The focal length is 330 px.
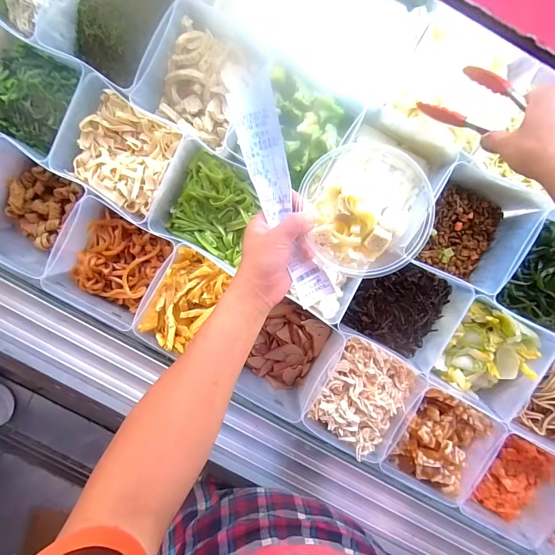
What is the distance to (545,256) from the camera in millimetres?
583

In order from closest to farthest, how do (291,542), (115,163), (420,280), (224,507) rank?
(291,542), (224,507), (115,163), (420,280)

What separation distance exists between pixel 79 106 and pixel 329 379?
621 mm

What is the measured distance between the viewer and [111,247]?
0.600 meters

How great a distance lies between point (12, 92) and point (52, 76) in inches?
2.66

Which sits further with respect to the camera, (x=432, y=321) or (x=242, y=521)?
(x=432, y=321)

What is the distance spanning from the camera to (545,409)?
2.135ft

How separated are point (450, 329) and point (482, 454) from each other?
261 millimetres

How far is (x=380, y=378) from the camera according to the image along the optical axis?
0.611 metres

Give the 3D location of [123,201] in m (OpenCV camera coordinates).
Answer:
(-0.254, -0.125, 0.541)

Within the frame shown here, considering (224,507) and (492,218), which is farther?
(492,218)

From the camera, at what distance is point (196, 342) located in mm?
363

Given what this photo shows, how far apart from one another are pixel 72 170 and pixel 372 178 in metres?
0.518

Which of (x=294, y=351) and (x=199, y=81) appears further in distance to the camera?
(x=294, y=351)

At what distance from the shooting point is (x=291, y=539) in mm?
347

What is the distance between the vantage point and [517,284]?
59.7 centimetres

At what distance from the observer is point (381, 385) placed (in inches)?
24.16

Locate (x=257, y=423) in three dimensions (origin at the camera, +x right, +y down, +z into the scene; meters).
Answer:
(-0.031, 0.228, 0.512)

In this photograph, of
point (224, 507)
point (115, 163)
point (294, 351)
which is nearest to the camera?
point (224, 507)

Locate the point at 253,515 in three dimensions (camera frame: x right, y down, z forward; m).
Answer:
(-0.027, 0.275, 0.379)

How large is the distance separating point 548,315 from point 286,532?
1.928 ft

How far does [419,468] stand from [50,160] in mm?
844

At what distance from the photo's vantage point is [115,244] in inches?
23.67
